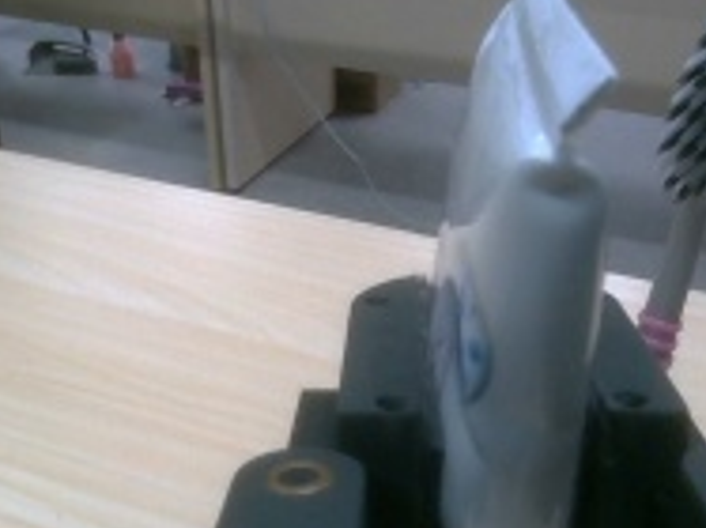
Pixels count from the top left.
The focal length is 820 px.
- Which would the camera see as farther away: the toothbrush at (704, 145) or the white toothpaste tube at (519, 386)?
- the toothbrush
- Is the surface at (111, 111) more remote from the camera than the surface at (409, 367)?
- yes
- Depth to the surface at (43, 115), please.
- 223.4cm
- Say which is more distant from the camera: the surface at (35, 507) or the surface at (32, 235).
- the surface at (32, 235)
